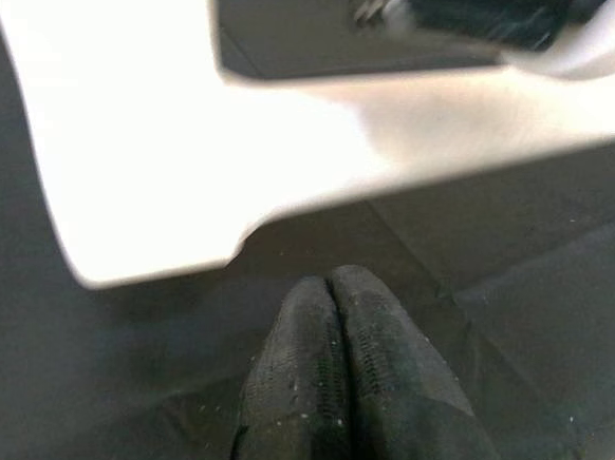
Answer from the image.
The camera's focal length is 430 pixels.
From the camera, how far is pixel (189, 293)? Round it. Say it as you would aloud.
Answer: twenty-three centimetres
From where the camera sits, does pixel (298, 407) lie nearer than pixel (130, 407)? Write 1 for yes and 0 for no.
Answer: 1
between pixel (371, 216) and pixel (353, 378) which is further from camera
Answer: pixel (371, 216)
